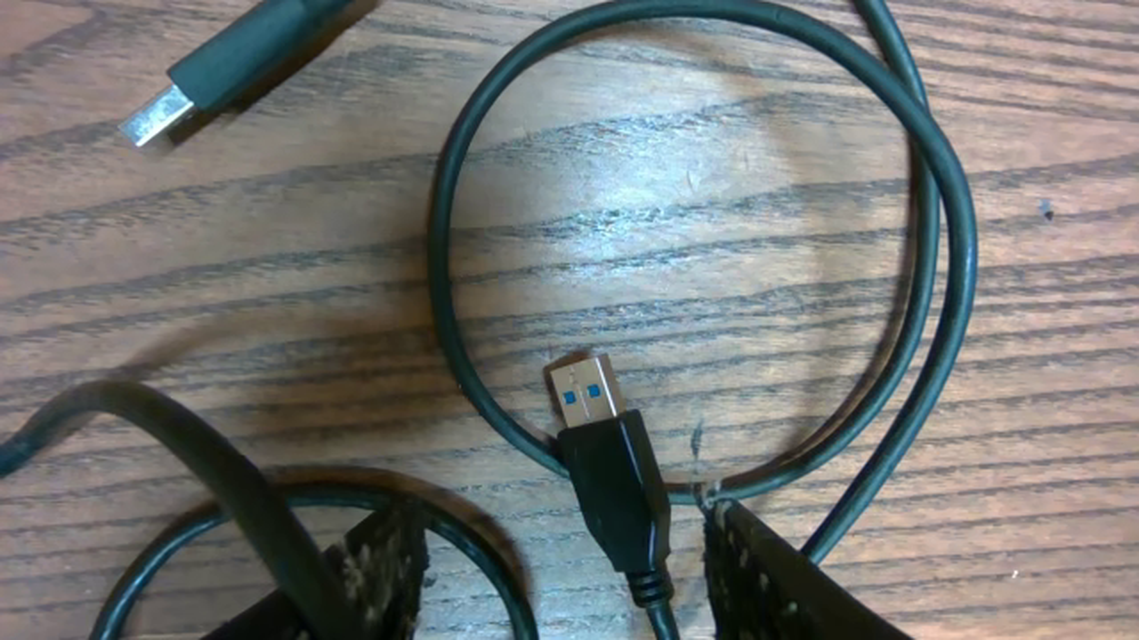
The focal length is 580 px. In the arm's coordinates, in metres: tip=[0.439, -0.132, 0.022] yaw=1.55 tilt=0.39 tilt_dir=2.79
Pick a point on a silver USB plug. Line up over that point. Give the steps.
Silver USB plug: pixel (588, 390)
Where the gripper would land: (551, 473)
Gap right in the picture ≈ 0.007 m
Gap up in the picture ≈ 0.018 m
Picture right, in the arm's axes = (cos(yaw), sin(yaw)) = (cos(1.55), sin(1.55)) = (0.021, 1.000)
Picture up, in the arm's axes = (-sin(yaw), cos(yaw)) = (-1.000, 0.021)
Move = gap right × picture right + gap up × picture up = 0.007 × (0.021, 1.000) + 0.018 × (-1.000, 0.021) = (-0.018, 0.007) m
New position = tip + move = (0.439, -0.132) + (-0.018, 0.007) = (0.421, -0.125) m
Length of the move = √((-0.018)² + 0.007²) = 0.019 m
Lined up before the move (within 0.02 m)? 0.019 < 0.02, so yes
